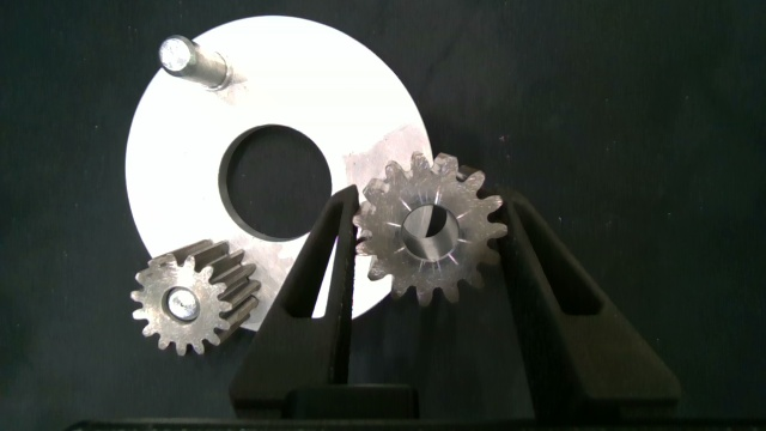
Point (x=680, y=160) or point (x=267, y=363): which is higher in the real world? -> point (x=267, y=363)
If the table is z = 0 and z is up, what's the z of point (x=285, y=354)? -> 4 in
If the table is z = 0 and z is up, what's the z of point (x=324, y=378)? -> 4 in
